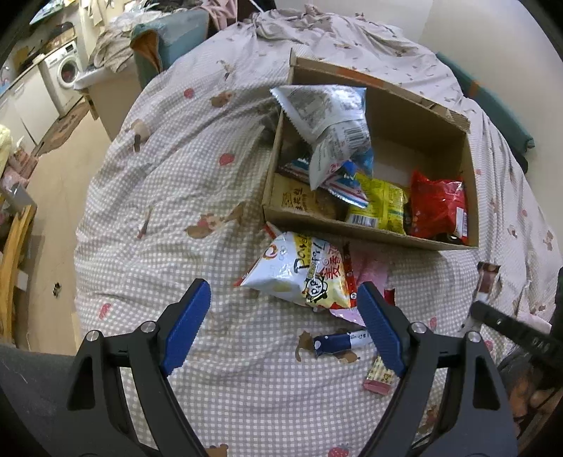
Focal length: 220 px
camera range to the surface at (x=219, y=152) (m) ... 0.307
the surface at (x=266, y=278) distance from lens (m) ... 0.182
the surface at (x=403, y=226) camera depth (m) ... 0.235
the surface at (x=153, y=315) distance to camera (m) ... 0.189
viewer distance to the surface at (x=218, y=86) (m) ... 0.389
line length the surface at (x=218, y=86) to the surface at (x=403, y=226) (m) ... 0.447
